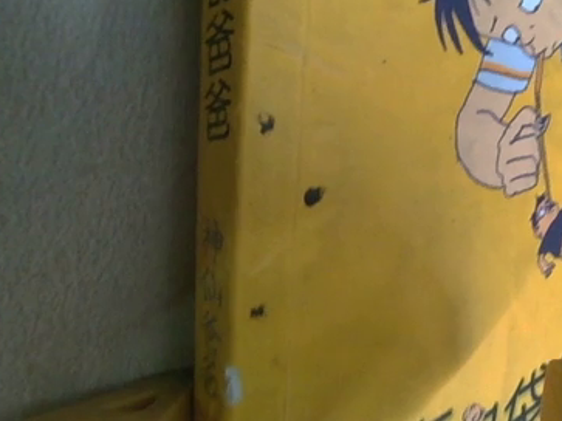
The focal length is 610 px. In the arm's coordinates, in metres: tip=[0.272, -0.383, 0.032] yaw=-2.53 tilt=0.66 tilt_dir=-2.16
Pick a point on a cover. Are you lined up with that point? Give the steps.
Cover: pixel (389, 188)
Spot straight below the gripper: (372, 389)
Offset right in the picture ~ 0.000 m
Offset up in the picture ~ 0.033 m
Picture right, in the arm's axes = (cos(yaw), sin(yaw)) = (cos(-2.53), sin(-2.53)) = (-0.819, -0.574)
Picture up, in the arm's axes = (-sin(yaw), cos(yaw)) = (0.574, -0.819)
Move = offset right * picture right + offset up * picture up = 0.000 * (-0.819, -0.574) + 0.033 * (0.574, -0.819) = (0.019, -0.027) m
Target = tip + move = (0.272, -0.383) + (0.019, -0.027) = (0.291, -0.410) m
Length of the move = sqrt(0.019**2 + (-0.027)**2) = 0.033 m
Lined up (within 0.02 m)? 0.033 >= 0.02, so no
